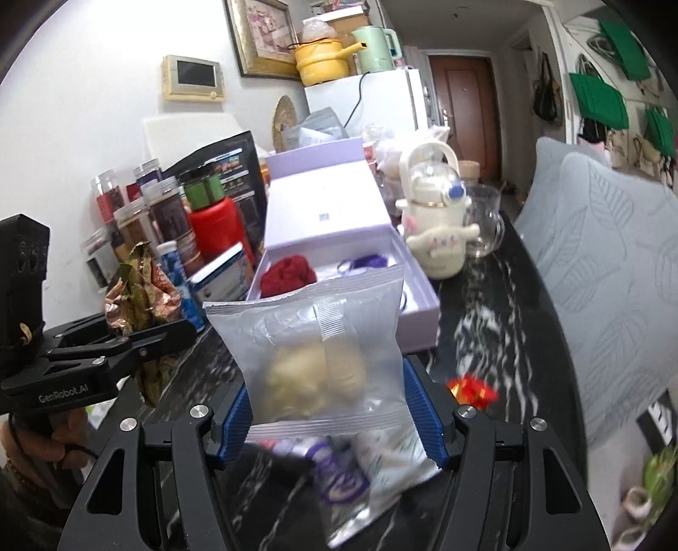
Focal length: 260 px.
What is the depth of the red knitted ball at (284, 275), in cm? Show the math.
True span ≈ 8.0 cm
Opposite edges: (260, 283), (311, 267)
Span in pixels = sqrt((311 - 260)^2 + (283 - 267)^2) = 53 px
Depth = focal length * true span / span in pixels = 260 * 8.0 / 53 = 39.2 cm
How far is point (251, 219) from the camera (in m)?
0.543
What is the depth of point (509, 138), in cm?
246.7
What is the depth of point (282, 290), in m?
0.348
